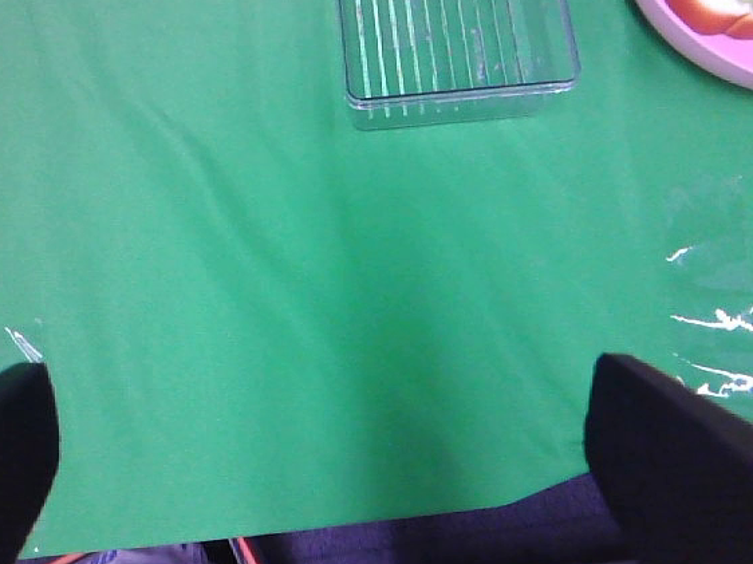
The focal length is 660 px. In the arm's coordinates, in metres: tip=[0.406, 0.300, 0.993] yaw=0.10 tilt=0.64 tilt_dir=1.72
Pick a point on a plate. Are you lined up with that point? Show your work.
Plate: at (724, 55)
Where the gripper would land, going straight down: (326, 416)
Error right in the image ≈ 0.235 m
Error up in the image ≈ 0.208 m
Image right, in the arm's axes = (cos(yaw), sin(yaw)) = (cos(0.10), sin(0.10)) = (0.995, 0.100)
Image up, in the arm's axes = (-sin(yaw), cos(yaw)) = (-0.100, 0.995)
Move = error right · image right + error up · image up = 0.235 · (0.995, 0.100) + 0.208 · (-0.100, 0.995) = (0.213, 0.230) m
Goal = tip + move = (0.406, 0.300) + (0.213, 0.230) = (0.619, 0.530) m
Distance to move = √(0.213² + 0.230²) = 0.313 m
Lined up (within 0.02 m)? 0.313 ≥ 0.02, so no
